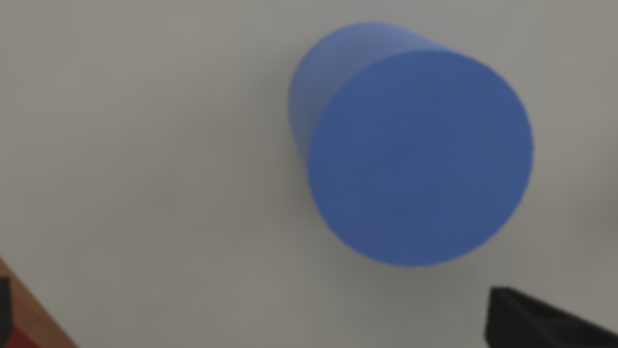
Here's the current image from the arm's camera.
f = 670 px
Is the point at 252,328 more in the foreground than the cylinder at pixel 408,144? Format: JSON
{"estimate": false}
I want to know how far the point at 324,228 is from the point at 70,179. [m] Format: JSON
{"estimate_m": 0.081}
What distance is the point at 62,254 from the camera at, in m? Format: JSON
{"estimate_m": 0.210}
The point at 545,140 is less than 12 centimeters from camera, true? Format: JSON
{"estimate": false}
